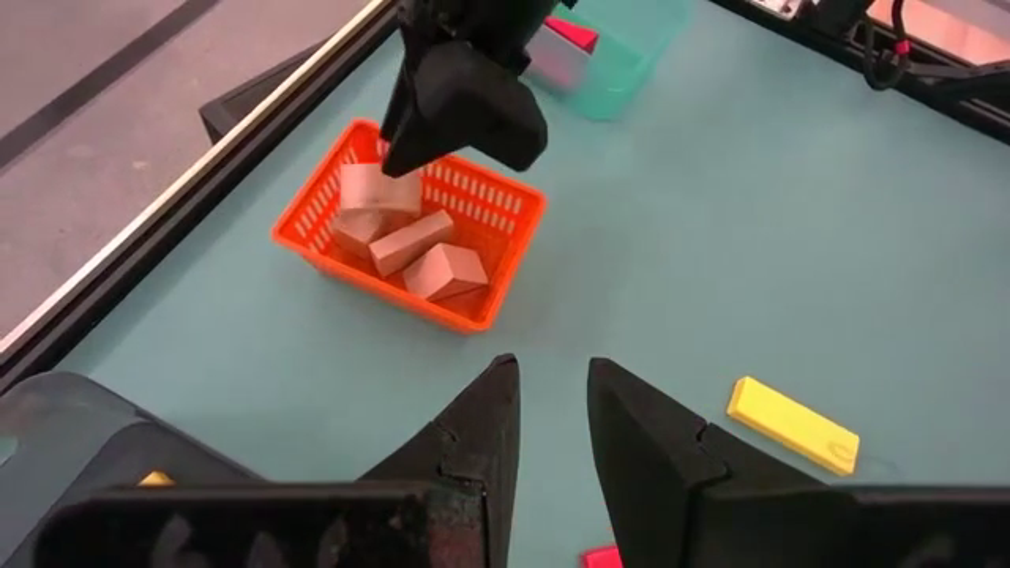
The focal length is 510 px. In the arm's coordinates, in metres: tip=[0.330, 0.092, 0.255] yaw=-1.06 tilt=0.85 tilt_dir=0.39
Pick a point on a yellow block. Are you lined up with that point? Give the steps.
Yellow block: at (763, 407)
Where the gripper would land, going straight down: (472, 501)
Offset right in the image ≈ 0.201 m
Offset up in the image ≈ 0.063 m
Image right, in the arm's axes = (cos(yaw), sin(yaw)) = (cos(-1.06), sin(-1.06)) = (0.489, -0.872)
Image up, in the arm's axes = (-sin(yaw), cos(yaw)) = (0.872, 0.489)
Move = offset right × image right + offset up × image up = 0.201 × (0.489, -0.872) + 0.063 × (0.872, 0.489) = (0.153, -0.144) m
Target = tip + move = (0.330, 0.092) + (0.153, -0.144) = (0.483, -0.052) m
Distance to move = √(0.153² + (-0.144)²) = 0.210 m
Lined up (within 0.02 m)? 0.210 ≥ 0.02, so no
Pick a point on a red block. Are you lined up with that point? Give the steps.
Red block: at (579, 33)
Where the gripper would land, going straight down: (472, 501)
Offset right in the image ≈ 0.078 m
Offset up in the image ≈ 0.391 m
Image right, in the arm's axes = (cos(yaw), sin(yaw)) = (cos(-1.06), sin(-1.06)) = (0.489, -0.872)
Image up, in the arm's axes = (-sin(yaw), cos(yaw)) = (0.872, 0.489)
Move = offset right × image right + offset up × image up = 0.078 × (0.489, -0.872) + 0.391 × (0.872, 0.489) = (0.379, 0.123) m
Target = tip + move = (0.330, 0.092) + (0.379, 0.123) = (0.709, 0.215) m
Distance to move = √(0.379² + 0.123²) = 0.398 m
Lined up (within 0.02 m)? 0.398 ≥ 0.02, so no
